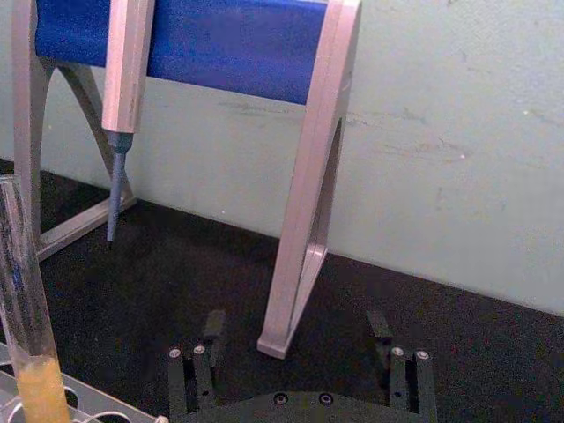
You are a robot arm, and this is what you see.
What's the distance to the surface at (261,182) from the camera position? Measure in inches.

Around 17.2 in.

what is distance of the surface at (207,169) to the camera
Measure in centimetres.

Around 45.3 cm.

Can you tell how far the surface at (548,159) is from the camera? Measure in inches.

Around 12.9 in.

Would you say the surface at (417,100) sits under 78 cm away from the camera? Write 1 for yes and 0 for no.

1

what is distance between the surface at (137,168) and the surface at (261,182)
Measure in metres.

Around 0.186 m.

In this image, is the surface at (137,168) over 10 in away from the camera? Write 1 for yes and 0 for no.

1

